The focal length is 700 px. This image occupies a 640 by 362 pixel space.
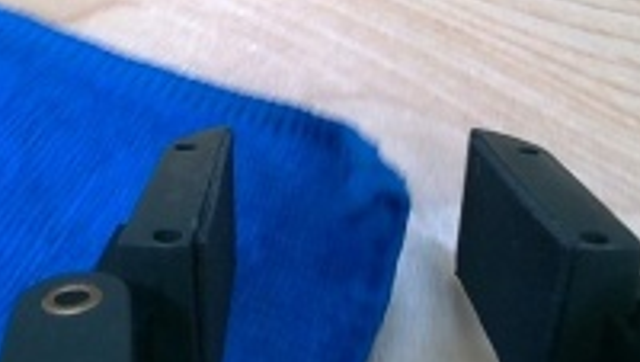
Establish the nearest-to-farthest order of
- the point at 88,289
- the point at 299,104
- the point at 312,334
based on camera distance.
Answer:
the point at 88,289
the point at 312,334
the point at 299,104

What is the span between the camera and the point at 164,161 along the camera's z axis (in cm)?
8.8

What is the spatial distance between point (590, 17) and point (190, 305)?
109 millimetres

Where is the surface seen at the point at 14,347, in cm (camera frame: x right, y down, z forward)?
(-2.7, 1.4, 6.0)

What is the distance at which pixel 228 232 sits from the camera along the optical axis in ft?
0.295

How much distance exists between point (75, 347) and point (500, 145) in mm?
58

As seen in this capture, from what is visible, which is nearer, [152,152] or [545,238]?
[545,238]

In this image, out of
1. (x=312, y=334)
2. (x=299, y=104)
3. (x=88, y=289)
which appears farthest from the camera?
(x=299, y=104)

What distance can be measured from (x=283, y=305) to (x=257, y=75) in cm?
4.8

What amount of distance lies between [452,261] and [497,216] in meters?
0.032

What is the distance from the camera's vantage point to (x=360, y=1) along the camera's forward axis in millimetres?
146

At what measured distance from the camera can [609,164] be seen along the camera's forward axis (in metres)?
0.126

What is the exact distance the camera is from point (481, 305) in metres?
0.102

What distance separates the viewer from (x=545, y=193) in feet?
0.264

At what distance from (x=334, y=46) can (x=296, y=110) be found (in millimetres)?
19

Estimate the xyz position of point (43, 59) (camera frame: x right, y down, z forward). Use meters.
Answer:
(-0.055, -0.024, 0.136)

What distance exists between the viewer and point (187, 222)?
0.243 ft

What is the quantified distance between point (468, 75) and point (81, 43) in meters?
0.077

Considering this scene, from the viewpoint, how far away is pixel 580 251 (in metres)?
0.070

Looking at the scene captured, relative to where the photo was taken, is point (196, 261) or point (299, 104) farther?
point (299, 104)

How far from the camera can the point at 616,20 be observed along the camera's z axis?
5.61 inches

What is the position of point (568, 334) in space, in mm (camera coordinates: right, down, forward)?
(26, 16, 73)

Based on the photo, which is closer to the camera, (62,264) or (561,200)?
(561,200)
